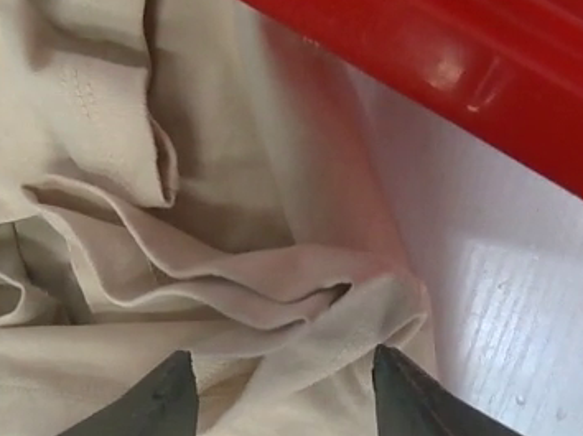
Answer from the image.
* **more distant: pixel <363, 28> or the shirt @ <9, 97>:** The shirt @ <9, 97>
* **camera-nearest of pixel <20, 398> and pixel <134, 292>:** Pixel <134, 292>
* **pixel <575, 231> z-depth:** 167 mm
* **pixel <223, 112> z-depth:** 190 mm
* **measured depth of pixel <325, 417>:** 189 mm
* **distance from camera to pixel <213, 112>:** 190 mm
